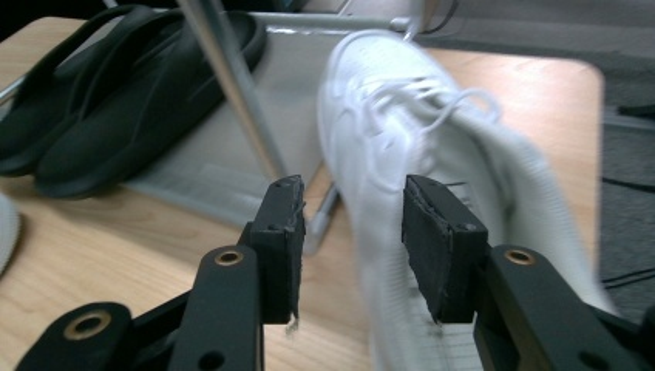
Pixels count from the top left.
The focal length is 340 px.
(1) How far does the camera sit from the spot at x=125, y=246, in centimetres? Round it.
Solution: Estimated at 26 cm.
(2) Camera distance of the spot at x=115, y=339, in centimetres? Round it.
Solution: Roughly 5 cm from the viewpoint.
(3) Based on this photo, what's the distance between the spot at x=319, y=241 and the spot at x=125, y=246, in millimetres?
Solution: They're about 154 mm apart.
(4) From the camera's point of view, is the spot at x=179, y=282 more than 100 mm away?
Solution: yep
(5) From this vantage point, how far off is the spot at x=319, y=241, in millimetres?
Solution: It's 230 mm away.
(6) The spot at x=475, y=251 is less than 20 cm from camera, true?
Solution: yep
